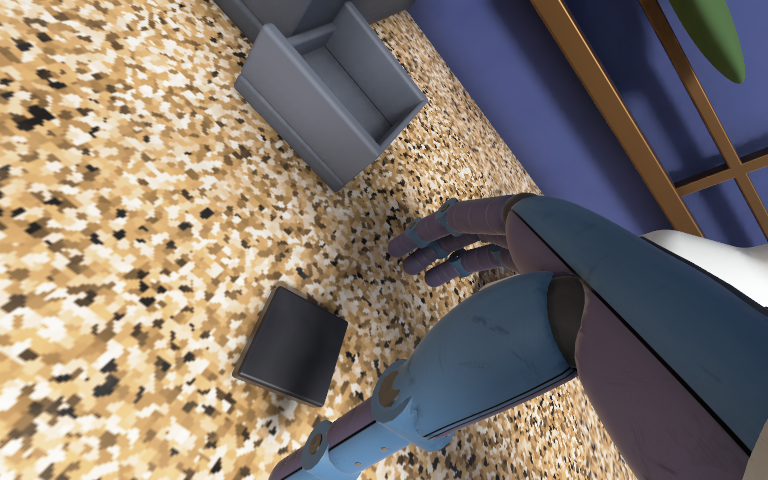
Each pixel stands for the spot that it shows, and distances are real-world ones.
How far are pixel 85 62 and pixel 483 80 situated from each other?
18.00 inches

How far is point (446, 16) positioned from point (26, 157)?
0.477 m

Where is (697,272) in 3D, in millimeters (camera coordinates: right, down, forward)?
(67, 7, 71)

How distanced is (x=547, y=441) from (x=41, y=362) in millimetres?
369

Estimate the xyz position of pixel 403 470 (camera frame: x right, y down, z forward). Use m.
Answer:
(0.012, 0.143, 0.207)

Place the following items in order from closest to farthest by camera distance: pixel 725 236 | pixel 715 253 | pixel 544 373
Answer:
pixel 544 373
pixel 715 253
pixel 725 236

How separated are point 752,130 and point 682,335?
21.61 inches

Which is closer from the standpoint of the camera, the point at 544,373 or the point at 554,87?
the point at 544,373

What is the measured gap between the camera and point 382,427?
0.337 ft

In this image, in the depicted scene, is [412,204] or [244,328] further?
[412,204]

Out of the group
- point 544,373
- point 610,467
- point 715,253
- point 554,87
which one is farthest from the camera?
point 554,87

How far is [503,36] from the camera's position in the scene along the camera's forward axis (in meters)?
0.445

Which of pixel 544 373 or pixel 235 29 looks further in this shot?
pixel 235 29

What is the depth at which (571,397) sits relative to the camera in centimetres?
37.2

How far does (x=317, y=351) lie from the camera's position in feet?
0.609

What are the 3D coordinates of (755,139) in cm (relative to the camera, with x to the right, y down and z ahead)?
(45.7, -12.4, 41.0)

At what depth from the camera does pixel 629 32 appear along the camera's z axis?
39.4 cm

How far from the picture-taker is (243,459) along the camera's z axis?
156mm

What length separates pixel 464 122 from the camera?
0.455 metres

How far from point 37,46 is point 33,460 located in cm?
18.4

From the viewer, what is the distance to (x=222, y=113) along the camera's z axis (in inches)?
8.49

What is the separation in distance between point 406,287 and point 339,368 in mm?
87

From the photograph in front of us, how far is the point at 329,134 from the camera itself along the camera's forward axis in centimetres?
22.0
